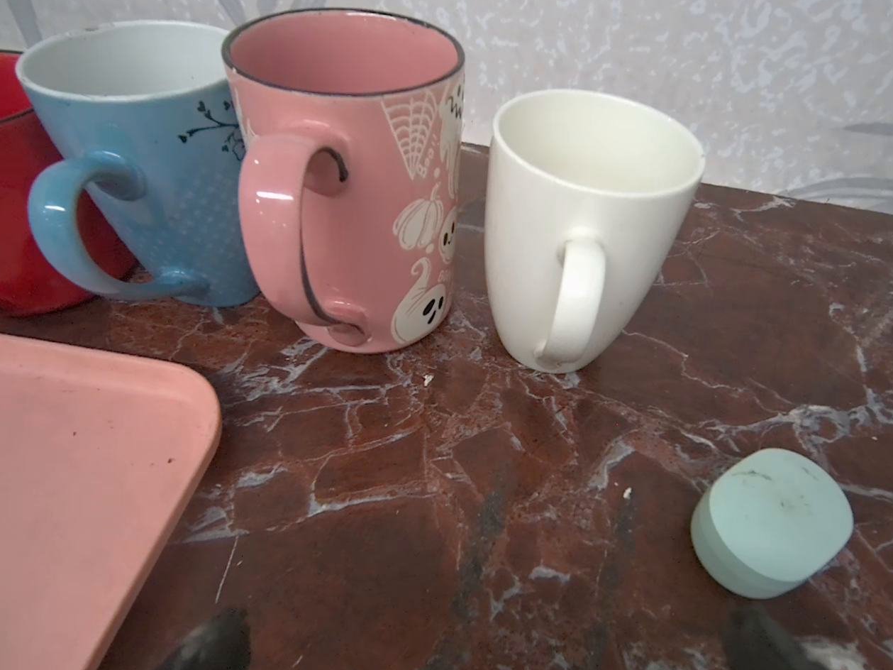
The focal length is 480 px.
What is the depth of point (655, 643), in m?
0.166
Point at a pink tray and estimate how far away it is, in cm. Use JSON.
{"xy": [10, 469], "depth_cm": 18.2}
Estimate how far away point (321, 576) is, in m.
0.170
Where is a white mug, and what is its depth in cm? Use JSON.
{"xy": [596, 167], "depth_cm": 22.0}
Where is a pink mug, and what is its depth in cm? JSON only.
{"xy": [336, 99], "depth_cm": 14.8}
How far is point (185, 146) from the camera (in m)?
0.183
